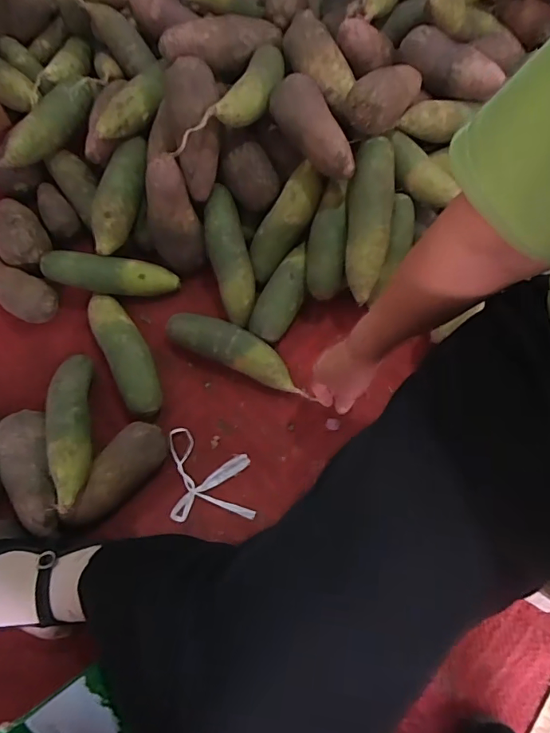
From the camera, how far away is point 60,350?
71.7 centimetres

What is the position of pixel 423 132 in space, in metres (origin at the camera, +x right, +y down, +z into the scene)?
(0.214, -0.337, 0.663)

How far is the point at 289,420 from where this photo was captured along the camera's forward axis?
0.667 metres

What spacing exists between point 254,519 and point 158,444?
163mm

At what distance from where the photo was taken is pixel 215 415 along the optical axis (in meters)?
0.669

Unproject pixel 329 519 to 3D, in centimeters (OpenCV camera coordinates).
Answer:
(3.1, 8.7, 26.1)

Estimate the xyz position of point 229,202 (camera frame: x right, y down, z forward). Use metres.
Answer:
(-0.066, -0.240, 0.677)

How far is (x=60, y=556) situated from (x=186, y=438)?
0.689 ft

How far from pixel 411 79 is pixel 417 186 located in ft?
0.473

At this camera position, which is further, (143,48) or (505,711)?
(143,48)

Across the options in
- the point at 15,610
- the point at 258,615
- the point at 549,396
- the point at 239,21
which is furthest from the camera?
the point at 239,21

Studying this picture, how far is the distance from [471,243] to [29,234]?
2.064ft

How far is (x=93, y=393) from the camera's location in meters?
0.671

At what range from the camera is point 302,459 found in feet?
2.111

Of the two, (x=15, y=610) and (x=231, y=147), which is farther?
(x=231, y=147)

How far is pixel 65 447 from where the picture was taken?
56.2cm

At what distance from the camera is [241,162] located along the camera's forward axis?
660 millimetres

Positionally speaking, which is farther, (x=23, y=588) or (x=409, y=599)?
(x=23, y=588)

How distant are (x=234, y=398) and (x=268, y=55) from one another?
512 mm

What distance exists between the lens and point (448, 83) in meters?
0.681

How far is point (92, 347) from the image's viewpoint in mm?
724

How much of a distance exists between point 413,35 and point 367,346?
1.693 ft

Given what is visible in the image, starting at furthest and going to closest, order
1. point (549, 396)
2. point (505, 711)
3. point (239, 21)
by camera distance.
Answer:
point (239, 21), point (505, 711), point (549, 396)
